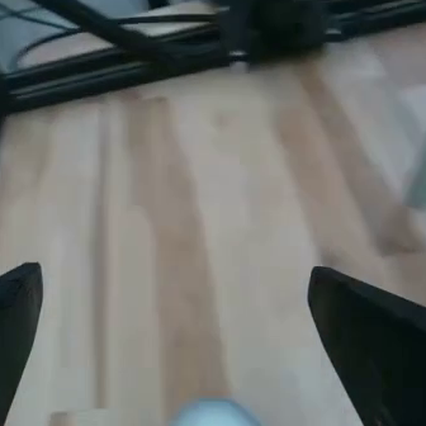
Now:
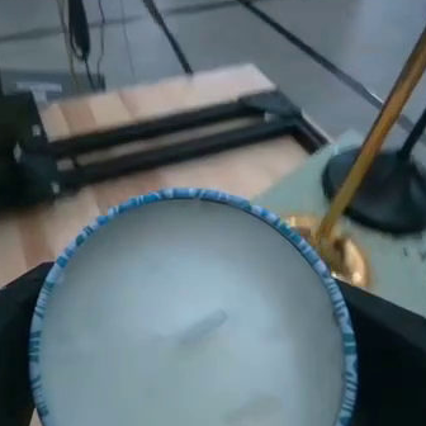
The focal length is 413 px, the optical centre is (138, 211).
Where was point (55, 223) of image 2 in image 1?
[331, 71]
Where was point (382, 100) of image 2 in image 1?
out of view
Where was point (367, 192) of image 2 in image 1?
out of view
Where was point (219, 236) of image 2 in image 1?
out of view
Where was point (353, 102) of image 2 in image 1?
out of view
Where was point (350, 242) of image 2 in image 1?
out of view
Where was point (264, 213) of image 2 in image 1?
out of view
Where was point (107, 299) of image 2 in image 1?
out of view
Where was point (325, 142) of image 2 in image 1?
out of view
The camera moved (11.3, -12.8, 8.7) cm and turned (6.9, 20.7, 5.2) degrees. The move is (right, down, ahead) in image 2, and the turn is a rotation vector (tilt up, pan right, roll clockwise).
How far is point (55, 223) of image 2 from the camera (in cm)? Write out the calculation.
In image 1: (331, 71)
Lens distortion: small
With the camera's turn undone = (331, 71) rotated by (-6.9, -20.7, -5.2) degrees = (157, 126)
Parallax in x = 157 - 55 = 102 px
Pixels from centre = 157 - 138 = 19 px
Depth = (focal length * move right - pixels from centre * move ahead) / parallax = (413 * 11.3 - 19 * 8.7) / 102 = (4666.9 - 165.3) / 102 = 4501.6 / 102 = 44.1 cm
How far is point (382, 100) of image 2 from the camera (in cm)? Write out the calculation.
In image 1: out of view, so can't triangulate
Depth by eye ≈ 207.7 cm
